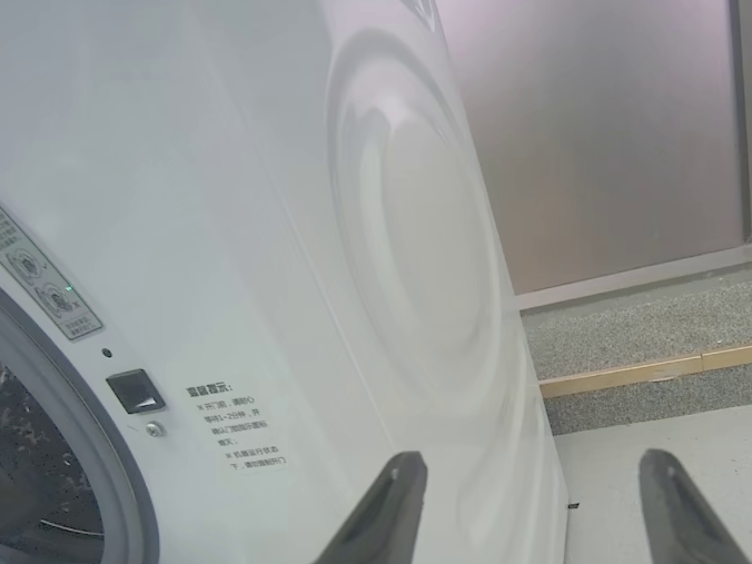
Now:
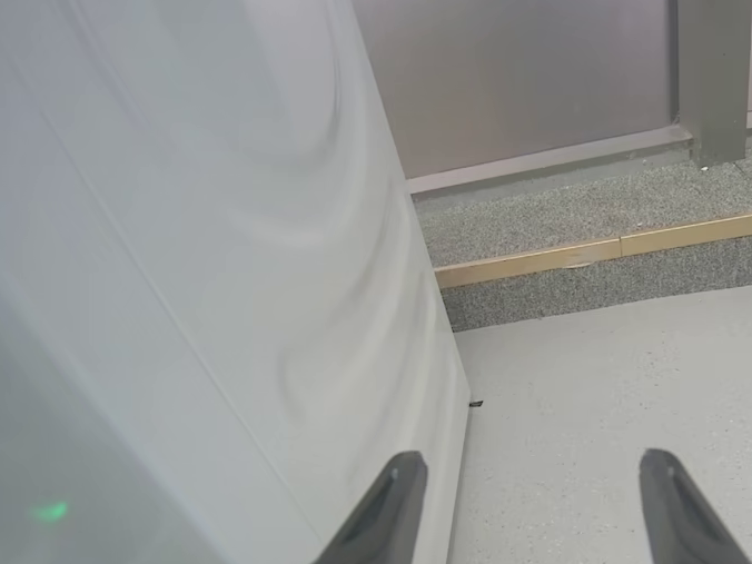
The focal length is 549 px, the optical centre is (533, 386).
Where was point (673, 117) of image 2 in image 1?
[746, 237]
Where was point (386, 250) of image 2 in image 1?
[511, 386]
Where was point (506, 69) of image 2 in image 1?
[594, 204]
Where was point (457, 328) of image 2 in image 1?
[555, 435]
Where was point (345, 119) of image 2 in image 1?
[487, 291]
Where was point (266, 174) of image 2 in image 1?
[448, 356]
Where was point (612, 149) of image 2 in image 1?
[690, 268]
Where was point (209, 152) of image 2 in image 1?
[423, 353]
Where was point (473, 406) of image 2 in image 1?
[571, 508]
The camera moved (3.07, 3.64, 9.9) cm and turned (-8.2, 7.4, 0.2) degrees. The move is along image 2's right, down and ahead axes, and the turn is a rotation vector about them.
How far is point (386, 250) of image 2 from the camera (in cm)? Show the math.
Match in image 1: (511, 386)
Lens distortion: small
Corrected for the turn = (511, 386) rotated by (8.2, -7.4, -0.2) degrees = (438, 306)
Disparity in y = 306 - 250 = 56 px
Pixels from centre = 306 - 386 = -80 px
Depth = (focal length * move down - pixels from centre * move ahead) / disparity = (549 * 3.64 - (-80) * 9.9) / 56 = (1998.36 - (-792)) / 56 = 2790.36 / 56 = 49.8 cm
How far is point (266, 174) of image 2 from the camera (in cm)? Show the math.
Match in image 1: (448, 356)
Lens distortion: small
Corrected for the turn = (448, 356) rotated by (8.2, -7.4, -0.2) degrees = (371, 274)
Disparity in x = 371 - 266 = 105 px
Pixels from centre = 371 - 533 = -162 px
Depth = (focal length * move right - pixels from centre * move ahead) / disparity = (549 * 3.07 - (-162) * 9.9) / 105 = (1685.43 - (-1603.8)) / 105 = 3289.23 / 105 = 31.3 cm
